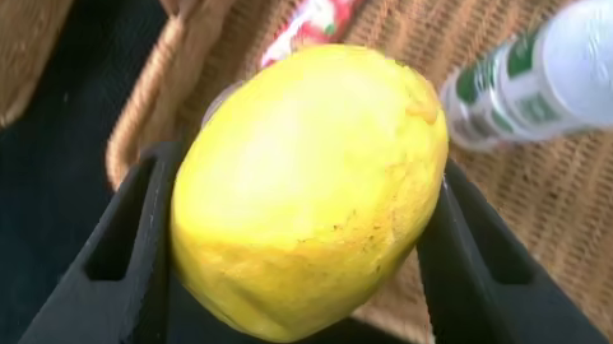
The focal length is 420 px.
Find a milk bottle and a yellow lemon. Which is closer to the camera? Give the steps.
Milk bottle: pixel (569, 65), depth ~ 14.9 cm
Yellow lemon: pixel (307, 186), depth ~ 8.5 cm
Comparison: 8.5 < 14.9
Closer to the camera: yellow lemon
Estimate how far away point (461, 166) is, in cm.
25.2
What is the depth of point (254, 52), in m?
0.252
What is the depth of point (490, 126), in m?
0.202
